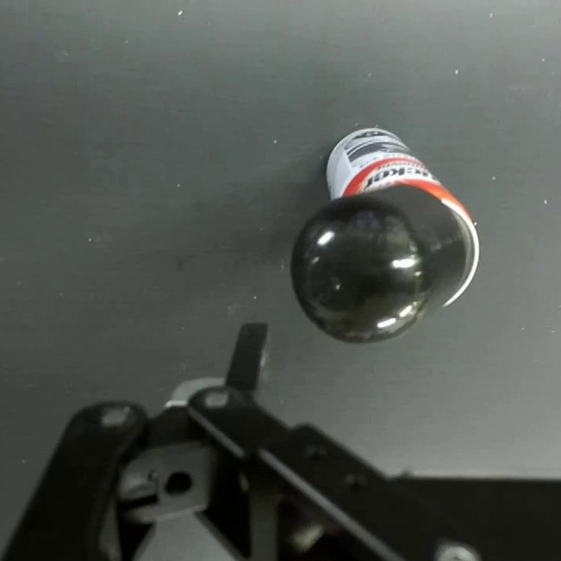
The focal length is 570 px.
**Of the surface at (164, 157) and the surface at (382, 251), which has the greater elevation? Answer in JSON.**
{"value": "surface at (382, 251)"}

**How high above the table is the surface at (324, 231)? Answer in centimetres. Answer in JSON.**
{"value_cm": 17}

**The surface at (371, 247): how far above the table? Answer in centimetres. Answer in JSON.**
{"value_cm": 18}

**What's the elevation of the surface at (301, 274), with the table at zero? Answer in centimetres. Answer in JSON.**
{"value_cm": 17}

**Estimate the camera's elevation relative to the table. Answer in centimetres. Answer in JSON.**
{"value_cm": 35}

